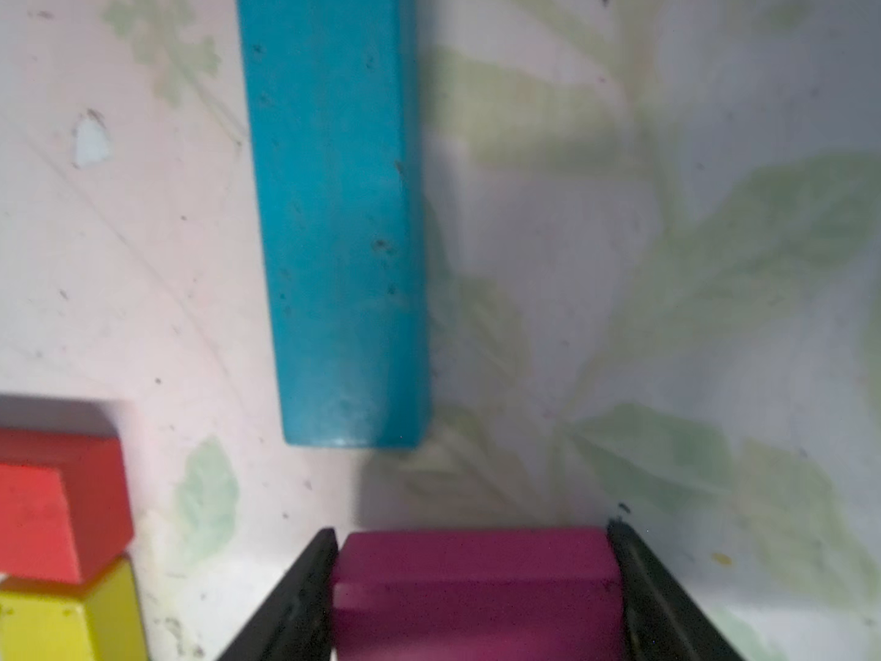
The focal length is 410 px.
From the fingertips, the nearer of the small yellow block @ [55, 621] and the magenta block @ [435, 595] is the magenta block.
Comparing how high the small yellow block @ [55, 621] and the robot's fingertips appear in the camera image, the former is lower.
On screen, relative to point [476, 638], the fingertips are higher.
